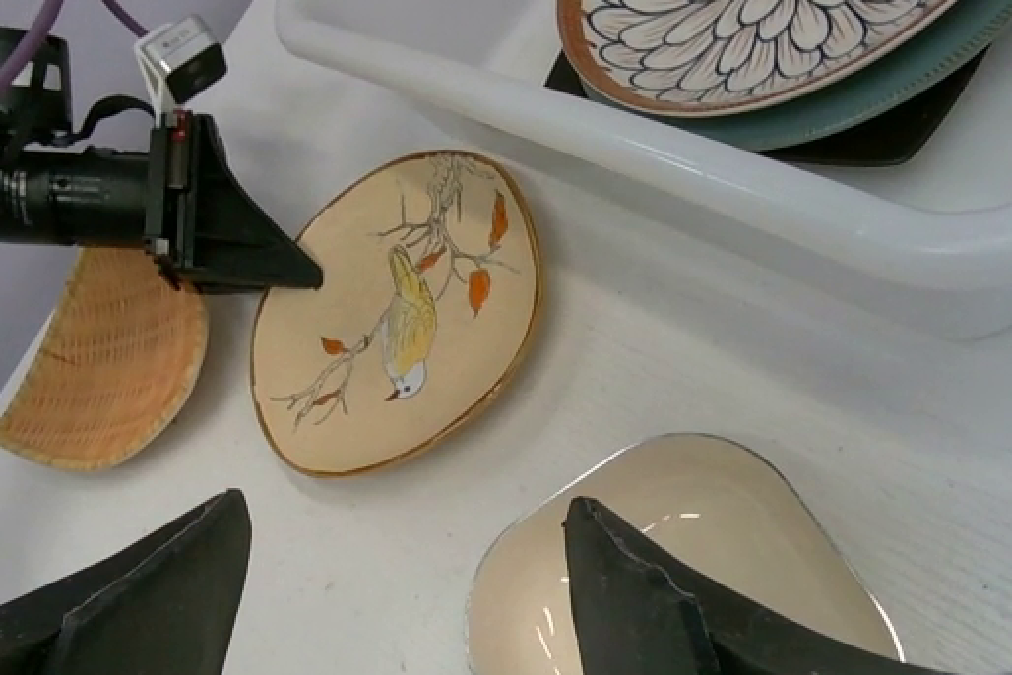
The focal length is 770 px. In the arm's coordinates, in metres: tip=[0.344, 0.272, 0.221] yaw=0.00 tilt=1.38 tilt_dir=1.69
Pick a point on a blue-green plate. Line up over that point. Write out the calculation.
Blue-green plate: at (910, 67)
Where the gripper would land: (694, 665)
Gap right in the image ≈ 0.126 m
Gap up in the image ≈ 0.202 m
Image right, in the arm's axes = (cos(yaw), sin(yaw)) = (cos(0.00), sin(0.00)) = (1.000, 0.000)
Image up, in the arm's axes = (-sin(yaw), cos(yaw)) = (0.000, 1.000)
Move = gap right * image right + gap up * image up = 0.126 * (1.000, 0.000) + 0.202 * (0.000, 1.000) = (0.126, 0.202) m
Goal = tip + move = (0.344, 0.272) + (0.126, 0.202) = (0.470, 0.474) m
Distance to move = sqrt(0.126^2 + 0.202^2) = 0.238 m
Lined up before moving (within 0.02 m)? 0.238 >= 0.02, so no
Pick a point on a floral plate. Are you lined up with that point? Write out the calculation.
Floral plate: at (398, 309)
Where the gripper would land: (694, 665)
Gap right in the image ≈ -0.137 m
Gap up in the image ≈ 0.208 m
Image right, in the arm's axes = (cos(yaw), sin(yaw)) = (cos(0.00), sin(0.00)) = (1.000, 0.000)
Image up, in the arm's axes = (-sin(yaw), cos(yaw)) = (0.000, 1.000)
Move = gap right * image right + gap up * image up = -0.137 * (1.000, 0.000) + 0.208 * (0.000, 1.000) = (-0.137, 0.208) m
Goal = tip + move = (0.344, 0.272) + (-0.137, 0.208) = (0.207, 0.480) m
Distance to move = sqrt((-0.137)^2 + 0.208^2) = 0.249 m
Lined up (within 0.02 m)? 0.249 >= 0.02, so no
